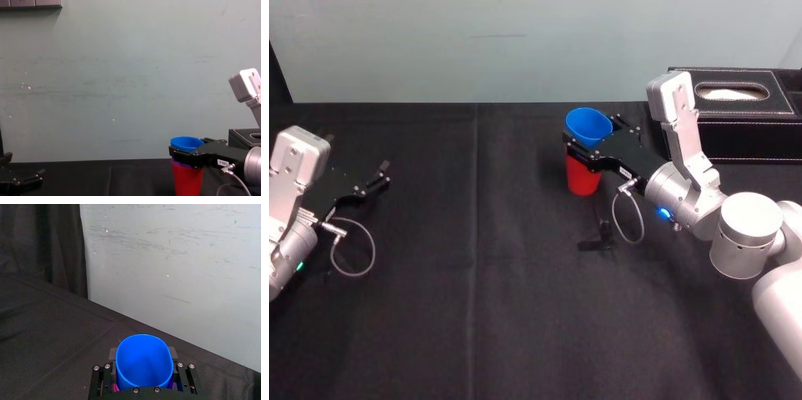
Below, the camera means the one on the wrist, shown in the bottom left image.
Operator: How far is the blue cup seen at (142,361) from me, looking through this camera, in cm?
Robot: Looks like 18.9 cm.
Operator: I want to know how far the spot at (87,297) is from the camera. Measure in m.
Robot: It's about 0.917 m away.
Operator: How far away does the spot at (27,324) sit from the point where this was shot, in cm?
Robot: The depth is 38.5 cm.
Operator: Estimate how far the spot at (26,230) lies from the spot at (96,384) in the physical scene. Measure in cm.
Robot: Approximately 77.4 cm.
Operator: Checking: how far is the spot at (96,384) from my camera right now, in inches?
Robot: Maybe 5.5 in.
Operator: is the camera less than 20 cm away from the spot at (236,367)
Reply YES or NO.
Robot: NO
